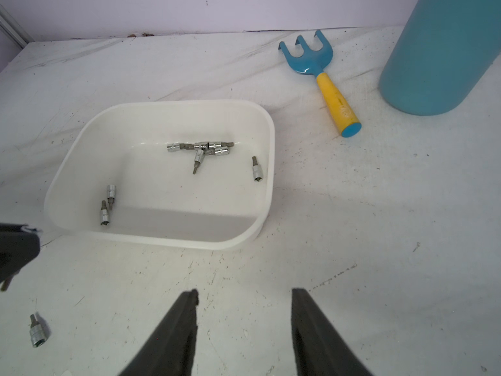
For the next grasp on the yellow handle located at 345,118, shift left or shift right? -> Right.
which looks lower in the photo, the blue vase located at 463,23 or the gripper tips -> The gripper tips.
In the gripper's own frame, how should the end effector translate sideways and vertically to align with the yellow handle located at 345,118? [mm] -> Right by 129 millimetres; up by 28 millimetres.
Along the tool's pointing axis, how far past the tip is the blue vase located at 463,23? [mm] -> About 176 millimetres.
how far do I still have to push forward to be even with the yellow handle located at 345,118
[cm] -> About 21.5 centimetres.
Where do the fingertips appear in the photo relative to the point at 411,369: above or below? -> Above.
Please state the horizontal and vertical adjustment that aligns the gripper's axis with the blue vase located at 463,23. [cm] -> Right by 20.2 centimetres; up by 11.7 centimetres.
